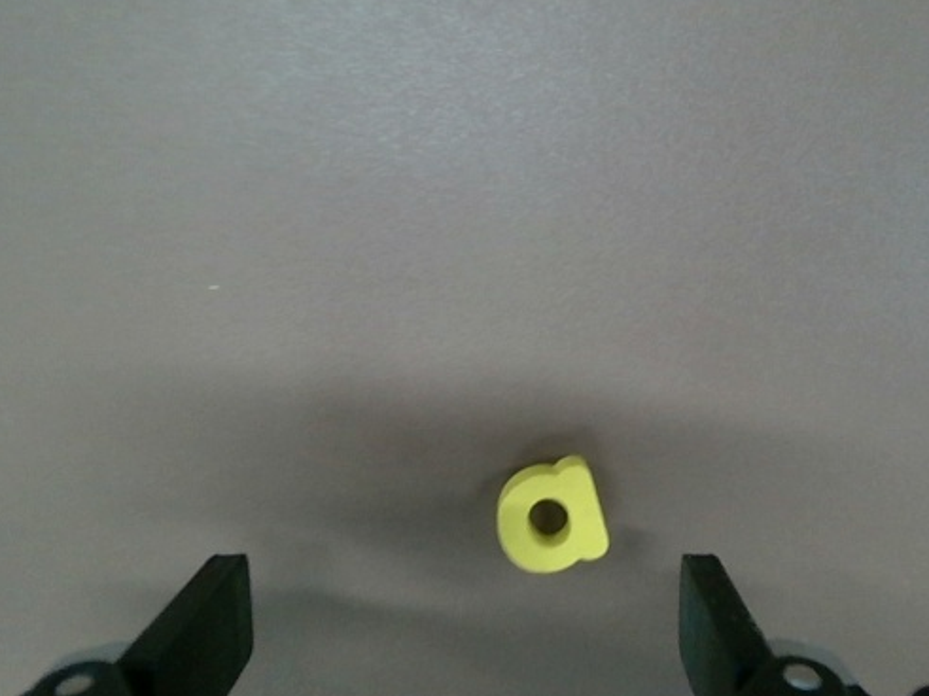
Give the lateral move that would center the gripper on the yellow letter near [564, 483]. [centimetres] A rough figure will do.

For the yellow letter near [564, 483]: 2cm right.

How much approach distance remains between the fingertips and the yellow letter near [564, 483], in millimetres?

Around 14mm forward.

